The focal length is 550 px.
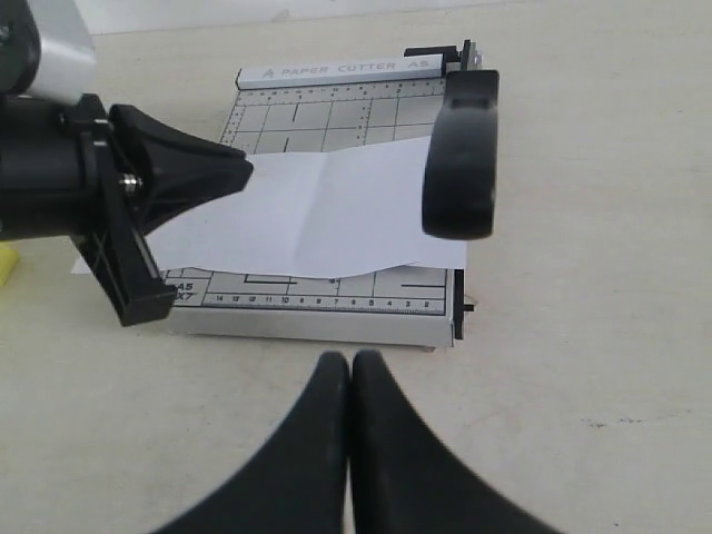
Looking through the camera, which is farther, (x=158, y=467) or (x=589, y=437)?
(x=158, y=467)

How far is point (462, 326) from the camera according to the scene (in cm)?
29.3

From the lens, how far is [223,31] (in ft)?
1.905

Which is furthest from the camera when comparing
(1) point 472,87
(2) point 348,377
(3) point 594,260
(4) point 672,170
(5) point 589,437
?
(4) point 672,170

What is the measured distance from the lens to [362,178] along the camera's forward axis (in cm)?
35.9

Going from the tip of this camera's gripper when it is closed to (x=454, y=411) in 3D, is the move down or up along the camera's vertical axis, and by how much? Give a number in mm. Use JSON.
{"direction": "down", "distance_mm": 59}

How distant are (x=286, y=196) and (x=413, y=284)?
0.368ft

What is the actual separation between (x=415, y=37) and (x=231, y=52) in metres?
0.184

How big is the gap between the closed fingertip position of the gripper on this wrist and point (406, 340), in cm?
19.5

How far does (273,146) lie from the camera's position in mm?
397

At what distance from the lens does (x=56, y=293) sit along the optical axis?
398 millimetres

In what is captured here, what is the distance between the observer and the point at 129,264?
0.749 feet

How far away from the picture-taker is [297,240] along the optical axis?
33.8 centimetres

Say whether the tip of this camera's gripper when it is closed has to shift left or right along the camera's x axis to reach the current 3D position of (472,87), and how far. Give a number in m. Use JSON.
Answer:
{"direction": "right", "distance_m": 0.043}

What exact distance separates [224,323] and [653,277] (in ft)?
0.825

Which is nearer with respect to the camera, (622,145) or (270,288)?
(270,288)

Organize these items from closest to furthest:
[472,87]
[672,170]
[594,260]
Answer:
1. [472,87]
2. [594,260]
3. [672,170]

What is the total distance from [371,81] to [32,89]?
0.871ft

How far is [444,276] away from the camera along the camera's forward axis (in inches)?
11.77

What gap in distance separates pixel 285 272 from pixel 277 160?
9.8 cm

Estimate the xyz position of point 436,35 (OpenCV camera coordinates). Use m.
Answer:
(0.079, -0.184, 0.506)

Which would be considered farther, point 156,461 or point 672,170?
point 672,170

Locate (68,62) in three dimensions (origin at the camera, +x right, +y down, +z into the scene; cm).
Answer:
(-10.0, -6.1, 19.7)

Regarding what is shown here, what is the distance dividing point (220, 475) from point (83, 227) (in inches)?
5.92

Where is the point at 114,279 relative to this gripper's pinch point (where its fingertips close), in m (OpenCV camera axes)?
(-0.099, -0.016, 0.110)

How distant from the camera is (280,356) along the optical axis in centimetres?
33.3

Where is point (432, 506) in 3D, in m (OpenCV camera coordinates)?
(0.010, 0.031, 0.065)
